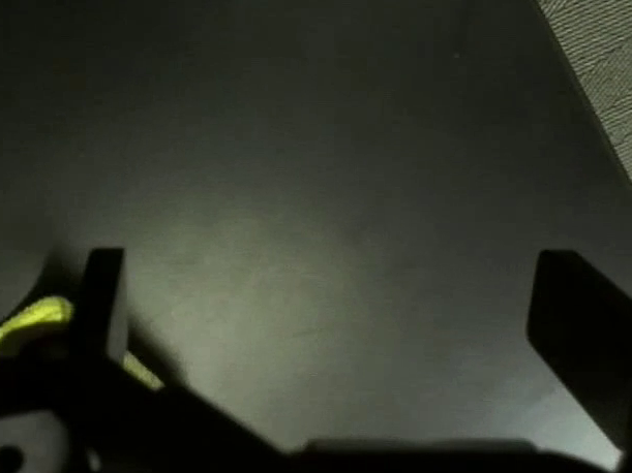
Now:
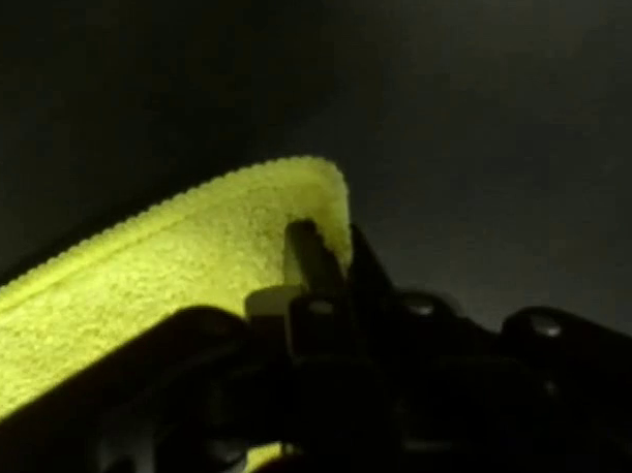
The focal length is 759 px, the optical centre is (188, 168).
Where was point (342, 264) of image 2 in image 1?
on the gripper
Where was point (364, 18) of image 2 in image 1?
[216, 98]
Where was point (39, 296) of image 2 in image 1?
out of view
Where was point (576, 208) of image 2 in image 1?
[388, 239]
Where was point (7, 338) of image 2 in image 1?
out of view
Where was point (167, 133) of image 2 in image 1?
[39, 211]
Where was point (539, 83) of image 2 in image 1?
[362, 143]
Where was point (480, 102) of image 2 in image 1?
[314, 163]
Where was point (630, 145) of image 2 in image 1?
[430, 187]
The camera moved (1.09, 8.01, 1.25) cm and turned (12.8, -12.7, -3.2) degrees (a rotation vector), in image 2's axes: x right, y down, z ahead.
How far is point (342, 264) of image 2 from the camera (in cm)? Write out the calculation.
In image 1: it moves with the camera, so can't triangulate
Estimated depth ≈ 15.9 cm
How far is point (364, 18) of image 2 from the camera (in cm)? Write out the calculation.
In image 1: (216, 98)
Lens distortion: small
Without the rotation = (216, 98) rotated by (-12.8, 12.7, 3.2) degrees = (389, 276)
Shift in y = 276 − 18 = 258 px
Pixels from centre = 276 − 168 = 108 px
Depth = (focal length × move down − pixels from centre × move ahead) / shift = (759 × 8.01 − 108 × 1.25) / 258 = (6079.59 − 135) / 258 = 5944.59 / 258 = 23.0 cm
